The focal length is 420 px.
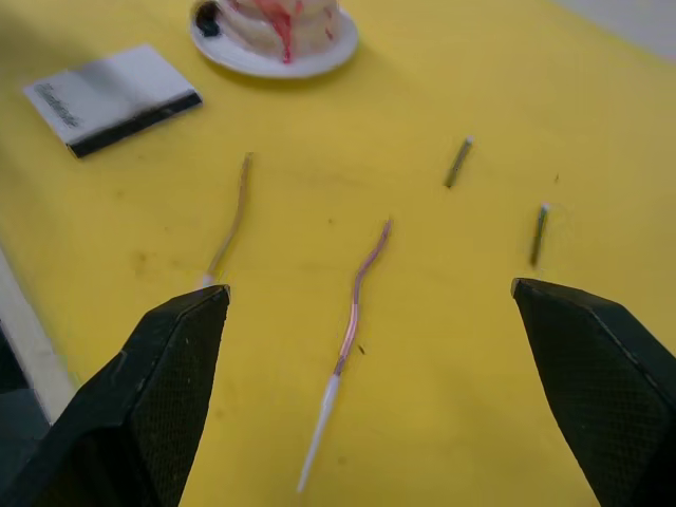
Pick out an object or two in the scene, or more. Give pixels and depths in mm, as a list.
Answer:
- candles (236, 223): 217 mm

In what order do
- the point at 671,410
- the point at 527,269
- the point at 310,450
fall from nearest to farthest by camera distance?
1. the point at 671,410
2. the point at 310,450
3. the point at 527,269

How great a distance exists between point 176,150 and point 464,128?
0.629 ft

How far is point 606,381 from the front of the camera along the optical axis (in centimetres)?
6.9

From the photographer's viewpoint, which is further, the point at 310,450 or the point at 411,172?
the point at 411,172

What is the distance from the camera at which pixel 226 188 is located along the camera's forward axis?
0.229 m

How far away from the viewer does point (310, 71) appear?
10.90 inches

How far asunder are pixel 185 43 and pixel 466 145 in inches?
8.47

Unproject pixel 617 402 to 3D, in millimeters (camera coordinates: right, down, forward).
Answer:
(46, 25, 66)

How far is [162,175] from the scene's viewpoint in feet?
0.750

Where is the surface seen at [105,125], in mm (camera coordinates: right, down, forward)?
(-138, -74, 240)

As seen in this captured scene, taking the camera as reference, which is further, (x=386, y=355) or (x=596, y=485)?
(x=386, y=355)

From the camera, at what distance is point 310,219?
0.740 ft

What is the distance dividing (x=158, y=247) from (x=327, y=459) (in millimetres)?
128

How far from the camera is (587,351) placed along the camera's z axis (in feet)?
0.240

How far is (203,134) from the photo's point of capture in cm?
25.0

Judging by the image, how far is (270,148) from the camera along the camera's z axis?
25.1cm
